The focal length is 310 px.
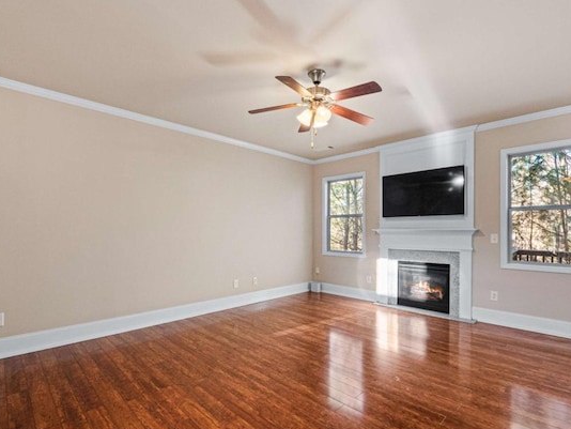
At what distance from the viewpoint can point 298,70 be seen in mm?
2938

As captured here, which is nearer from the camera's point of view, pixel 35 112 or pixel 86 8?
pixel 86 8

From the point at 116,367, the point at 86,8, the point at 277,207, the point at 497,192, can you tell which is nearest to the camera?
the point at 86,8

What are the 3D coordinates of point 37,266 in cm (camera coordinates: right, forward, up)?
(-260, 324, -55)

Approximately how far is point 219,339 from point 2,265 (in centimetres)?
230

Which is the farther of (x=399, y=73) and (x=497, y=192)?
(x=497, y=192)

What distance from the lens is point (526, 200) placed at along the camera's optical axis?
4110 mm

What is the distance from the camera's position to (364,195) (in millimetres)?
5724

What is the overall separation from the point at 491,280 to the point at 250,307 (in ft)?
11.5

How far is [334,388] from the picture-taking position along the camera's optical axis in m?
2.47

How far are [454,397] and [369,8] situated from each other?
113 inches

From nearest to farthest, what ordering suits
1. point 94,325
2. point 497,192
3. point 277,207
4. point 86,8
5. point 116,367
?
point 86,8 → point 116,367 → point 94,325 → point 497,192 → point 277,207

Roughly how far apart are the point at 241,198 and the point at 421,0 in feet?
12.3

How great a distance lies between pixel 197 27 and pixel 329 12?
3.16 feet

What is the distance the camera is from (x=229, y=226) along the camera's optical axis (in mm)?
5034

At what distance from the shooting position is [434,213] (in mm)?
4799

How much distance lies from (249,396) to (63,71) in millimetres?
3337

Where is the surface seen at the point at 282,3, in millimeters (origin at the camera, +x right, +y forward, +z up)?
(-17, 2090, 1386)

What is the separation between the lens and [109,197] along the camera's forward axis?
12.4 feet

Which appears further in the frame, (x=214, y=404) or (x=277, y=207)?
(x=277, y=207)

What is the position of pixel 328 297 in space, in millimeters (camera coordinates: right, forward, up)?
(804, 5740, -1551)

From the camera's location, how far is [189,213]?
4543 mm

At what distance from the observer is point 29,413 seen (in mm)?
2112
